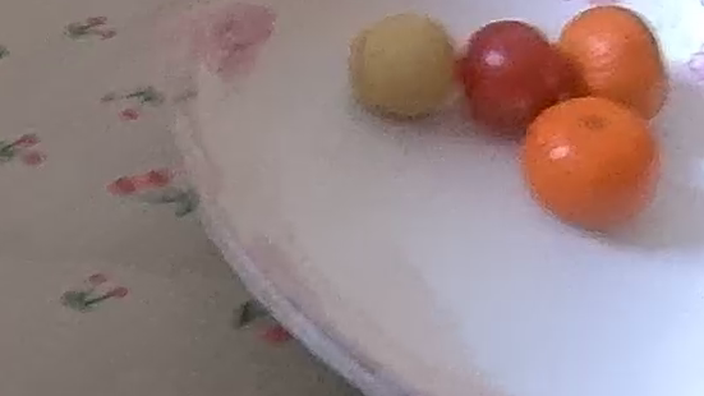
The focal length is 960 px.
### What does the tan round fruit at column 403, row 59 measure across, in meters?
0.026 m

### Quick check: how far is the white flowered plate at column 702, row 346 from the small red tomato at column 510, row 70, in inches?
3.2 in

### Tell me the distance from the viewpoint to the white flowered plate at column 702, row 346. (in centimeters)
21.6 cm

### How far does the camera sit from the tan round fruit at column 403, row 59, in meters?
0.225 m

